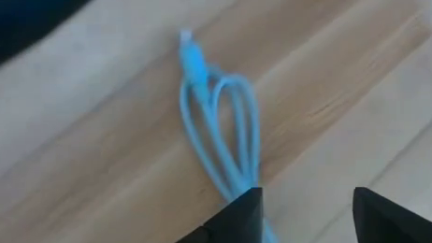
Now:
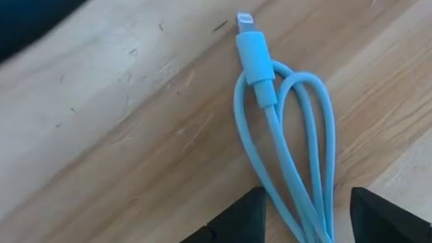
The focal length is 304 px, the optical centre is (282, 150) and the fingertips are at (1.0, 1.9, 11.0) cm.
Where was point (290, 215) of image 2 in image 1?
[221, 183]
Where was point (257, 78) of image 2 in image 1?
[195, 81]
